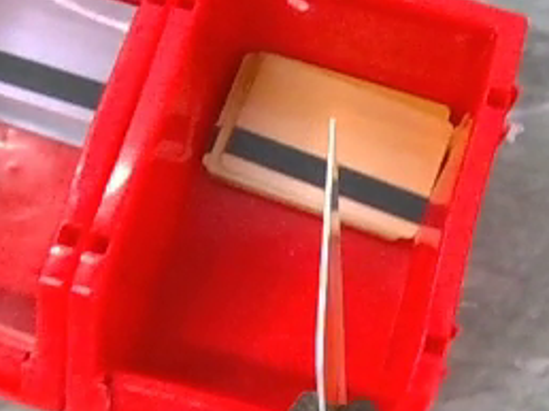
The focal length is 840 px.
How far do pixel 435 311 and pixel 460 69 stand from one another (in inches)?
4.28

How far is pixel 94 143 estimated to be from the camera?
0.285m

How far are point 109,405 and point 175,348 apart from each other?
0.050 meters

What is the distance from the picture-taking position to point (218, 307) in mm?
345

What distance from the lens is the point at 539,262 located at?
1.149 feet

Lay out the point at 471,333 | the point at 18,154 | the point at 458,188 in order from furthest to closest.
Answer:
1. the point at 18,154
2. the point at 471,333
3. the point at 458,188

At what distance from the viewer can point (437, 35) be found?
312 mm

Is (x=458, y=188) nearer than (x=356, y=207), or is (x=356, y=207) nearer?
(x=458, y=188)

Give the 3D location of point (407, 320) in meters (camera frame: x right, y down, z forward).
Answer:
(0.049, 0.042, 0.303)

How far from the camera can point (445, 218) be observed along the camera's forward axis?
277 millimetres

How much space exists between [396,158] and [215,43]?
0.087 m

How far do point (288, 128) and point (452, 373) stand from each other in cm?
12.2

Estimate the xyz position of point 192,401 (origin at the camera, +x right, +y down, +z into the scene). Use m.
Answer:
(-0.028, 0.068, 0.291)

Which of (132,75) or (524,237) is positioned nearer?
(132,75)

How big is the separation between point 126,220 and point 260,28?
0.360ft

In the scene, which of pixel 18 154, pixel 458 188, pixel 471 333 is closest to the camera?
pixel 458 188

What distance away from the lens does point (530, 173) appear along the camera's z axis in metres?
0.362

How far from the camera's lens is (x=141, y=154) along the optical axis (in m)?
0.282

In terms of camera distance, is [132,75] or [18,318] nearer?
[132,75]

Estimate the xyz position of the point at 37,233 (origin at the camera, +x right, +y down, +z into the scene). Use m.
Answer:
(-0.096, 0.012, 0.355)

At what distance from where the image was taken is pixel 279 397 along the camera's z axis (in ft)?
1.099

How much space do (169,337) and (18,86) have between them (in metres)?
0.117

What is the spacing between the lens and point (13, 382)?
30.2cm
